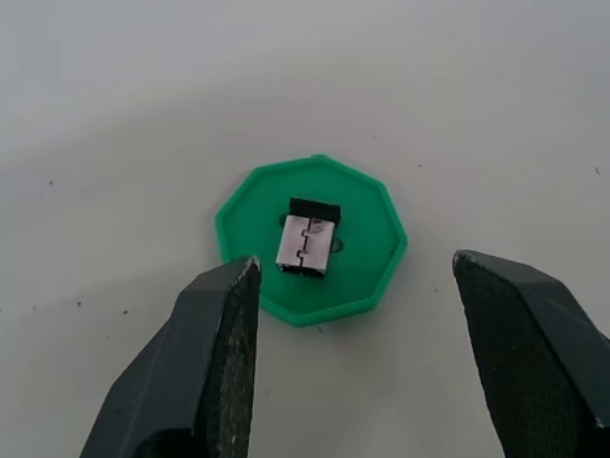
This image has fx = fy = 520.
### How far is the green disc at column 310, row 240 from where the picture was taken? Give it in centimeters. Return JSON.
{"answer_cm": 12.7}

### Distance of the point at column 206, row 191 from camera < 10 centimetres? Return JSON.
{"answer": false}

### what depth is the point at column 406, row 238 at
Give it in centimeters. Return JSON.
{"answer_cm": 13.2}

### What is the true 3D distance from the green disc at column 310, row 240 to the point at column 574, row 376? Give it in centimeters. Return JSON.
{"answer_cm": 7.4}

